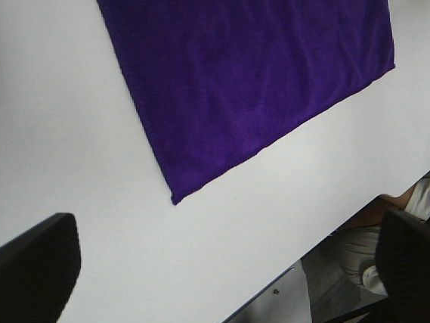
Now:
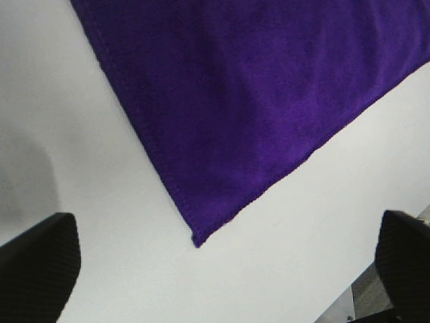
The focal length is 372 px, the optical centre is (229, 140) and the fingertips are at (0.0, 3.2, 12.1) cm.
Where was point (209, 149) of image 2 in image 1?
[186, 135]
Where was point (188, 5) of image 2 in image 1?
[177, 40]
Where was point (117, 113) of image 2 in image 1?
[128, 103]
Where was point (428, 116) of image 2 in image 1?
[355, 136]
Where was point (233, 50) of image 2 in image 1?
[205, 71]
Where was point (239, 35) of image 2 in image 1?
[210, 61]
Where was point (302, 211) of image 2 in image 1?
[253, 193]
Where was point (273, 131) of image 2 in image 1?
[232, 129]
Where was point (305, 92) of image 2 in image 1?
[255, 105]
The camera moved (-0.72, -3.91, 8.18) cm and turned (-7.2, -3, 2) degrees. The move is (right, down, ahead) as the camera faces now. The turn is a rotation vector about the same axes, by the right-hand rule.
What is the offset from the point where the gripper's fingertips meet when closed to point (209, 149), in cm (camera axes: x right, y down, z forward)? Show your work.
Same point in image 1: (186, 135)
Lens distortion: small
Without the rotation = (186, 135) rotated by (7.2, 3, -2) degrees = (204, 89)
Shift in y = 89 − 149 = -60 px
Pixels from centre = 89 − 140 = -51 px
Depth = (focal length × move down − pixels from centre × move ahead) ÷ shift = (372 × (-3.91) − (-51) × 8.18) ÷ (-60) = (-1454.52 − (-417.18)) ÷ (-60) = -1037.34 ÷ (-60) = 17.3 cm
Right of the camera = (x − centre x) × depth ÷ focal length = (209 − 229) × 17.3 ÷ 372 = -0.9 cm
Down from the camera = (y − centre y) × depth ÷ focal length = (149 − 140) × 17.3 ÷ 372 = 0.4 cm
From the fingertips = (right, down, depth) − fingertips = (-0.9, 0.4, 17.3) − (0.0, 3.2, 12.1) = (-0.9, -2.8, 5.2) cm
Between the fingers? no
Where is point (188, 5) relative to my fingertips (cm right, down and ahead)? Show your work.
Same point in image 1: (177, 40)
Lens distortion: small
Without the rotation = (177, 40) rotated by (7.2, 3, -2) degrees = (191, -10)
Shift in y = -10 − 5 = -15 px
Pixels from centre = -10 − 140 = -150 px
Depth = (focal length × move down − pixels from centre × move ahead) ÷ shift = (372 × (-3.91) − (-150) × 8.18) ÷ (-15) = (-1454.52 − (-1227)) ÷ (-15) = -227.52 ÷ (-15) = 15.2 cm
Right of the camera = (x − centre x) × depth ÷ focal length = (188 − 229) × 15.2 ÷ 372 = -1.7 cm
Down from the camera = (y − centre y) × depth ÷ focal length = (5 − 140) × 15.2 ÷ 372 = -5.5 cm
From the fingertips = (right, down, depth) − fingertips = (-1.7, -5.5, 15.2) − (0.0, 3.2, 12.1) = (-1.7, -8.7, 3.1) cm
Between the fingers? no
